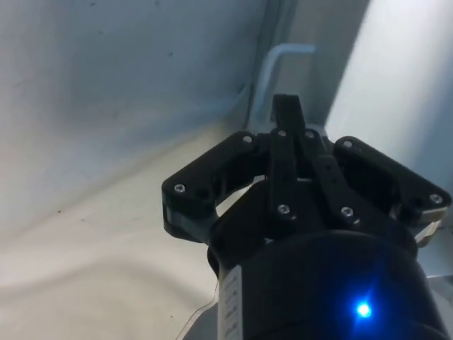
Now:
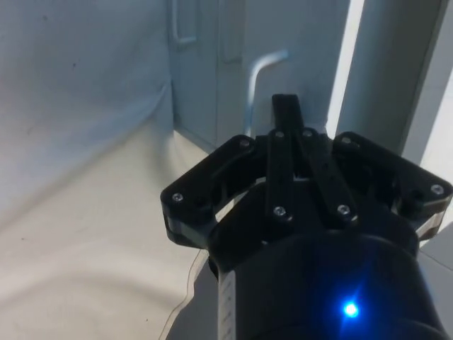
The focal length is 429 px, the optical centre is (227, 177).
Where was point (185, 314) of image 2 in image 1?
[206, 316]
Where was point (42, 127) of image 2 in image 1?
[128, 112]
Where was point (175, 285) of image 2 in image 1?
[205, 286]
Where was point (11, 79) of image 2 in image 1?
[112, 59]
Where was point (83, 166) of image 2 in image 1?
[154, 156]
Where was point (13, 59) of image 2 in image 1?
[118, 39]
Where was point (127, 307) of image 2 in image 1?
[157, 302]
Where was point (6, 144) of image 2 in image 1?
[92, 124]
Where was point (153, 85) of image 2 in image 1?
[235, 85]
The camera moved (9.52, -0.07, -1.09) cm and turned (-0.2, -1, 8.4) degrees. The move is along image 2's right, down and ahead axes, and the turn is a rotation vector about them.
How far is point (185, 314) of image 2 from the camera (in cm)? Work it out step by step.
Match in image 1: (206, 316)
Lens distortion: small
With the camera's turn undone = (206, 316) rotated by (0.2, 1, -8.4) degrees = (234, 315)
Disparity in x = 234 - 185 = 49 px
Pixels from centre = 234 - 227 = 7 px
Depth = (focal length × move right - pixels from centre × move ahead) / disparity = (429 × 9.52 - 7 × (-1.09)) / 49 = (4084.08 - (-7.63)) / 49 = 4091.71 / 49 = 83.5 cm
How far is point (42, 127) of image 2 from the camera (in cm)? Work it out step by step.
Match in image 1: (128, 112)
Lens distortion: small
With the camera's turn undone = (128, 112) rotated by (0.2, 1, -8.4) degrees = (127, 125)
Disparity in x = 127 - 42 = 85 px
Pixels from centre = 127 - 227 = -100 px
Depth = (focal length × move right - pixels from centre × move ahead) / disparity = (429 × 9.52 - (-100) × (-1.09)) / 85 = (4084.08 - 109) / 85 = 3975.08 / 85 = 46.8 cm
